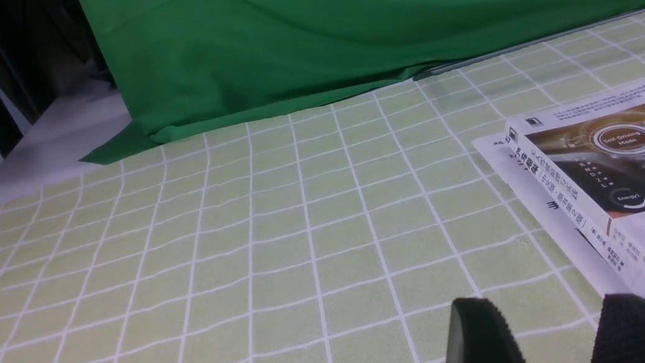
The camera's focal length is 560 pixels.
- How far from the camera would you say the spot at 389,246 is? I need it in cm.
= 38.1
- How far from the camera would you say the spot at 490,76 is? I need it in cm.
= 56.4
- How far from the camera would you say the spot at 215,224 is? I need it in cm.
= 46.8
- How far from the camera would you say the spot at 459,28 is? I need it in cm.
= 59.7
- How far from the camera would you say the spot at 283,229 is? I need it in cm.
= 43.3
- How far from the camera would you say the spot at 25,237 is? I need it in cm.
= 53.6
